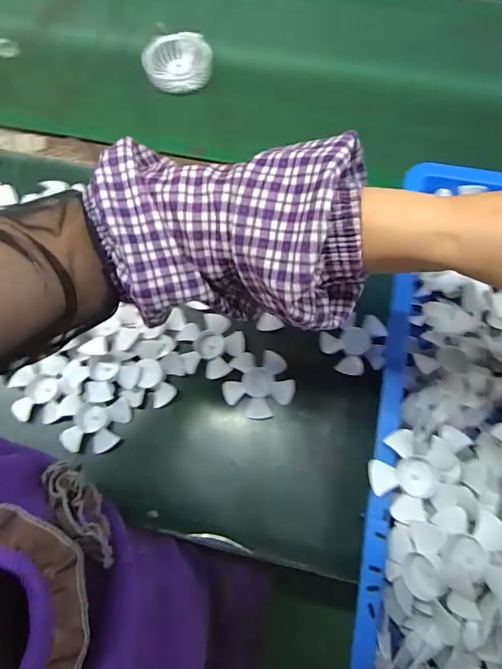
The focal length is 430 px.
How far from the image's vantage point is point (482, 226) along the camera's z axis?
20.0cm

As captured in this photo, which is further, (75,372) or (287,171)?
(75,372)

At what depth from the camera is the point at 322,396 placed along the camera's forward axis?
465mm

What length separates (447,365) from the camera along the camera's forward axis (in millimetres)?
409

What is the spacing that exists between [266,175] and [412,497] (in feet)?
0.893

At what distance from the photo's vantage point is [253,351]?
0.476 m

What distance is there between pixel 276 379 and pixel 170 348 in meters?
0.122

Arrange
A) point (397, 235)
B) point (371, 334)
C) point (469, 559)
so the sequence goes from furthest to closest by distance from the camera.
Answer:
point (371, 334), point (469, 559), point (397, 235)

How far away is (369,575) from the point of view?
33.6 centimetres

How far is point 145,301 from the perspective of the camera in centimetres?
25.7

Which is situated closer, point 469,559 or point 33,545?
point 33,545

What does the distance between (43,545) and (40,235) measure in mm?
159

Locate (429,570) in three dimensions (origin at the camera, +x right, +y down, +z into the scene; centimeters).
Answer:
(13.6, 17.9, 33.3)

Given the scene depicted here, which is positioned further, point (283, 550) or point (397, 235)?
point (283, 550)

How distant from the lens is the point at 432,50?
25.79 inches

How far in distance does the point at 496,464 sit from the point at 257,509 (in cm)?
22.2

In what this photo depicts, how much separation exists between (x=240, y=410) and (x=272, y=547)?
0.432ft

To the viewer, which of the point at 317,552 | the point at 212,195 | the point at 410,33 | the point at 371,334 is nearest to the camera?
the point at 212,195

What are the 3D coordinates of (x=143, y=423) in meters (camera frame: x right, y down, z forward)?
(-0.112, 0.093, 0.465)

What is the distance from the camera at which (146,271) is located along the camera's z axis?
0.249 metres

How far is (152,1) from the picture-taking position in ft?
2.328

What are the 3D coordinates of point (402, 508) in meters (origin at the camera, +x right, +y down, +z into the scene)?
(0.120, 0.137, 0.345)

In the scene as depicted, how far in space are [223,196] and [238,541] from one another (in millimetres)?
329
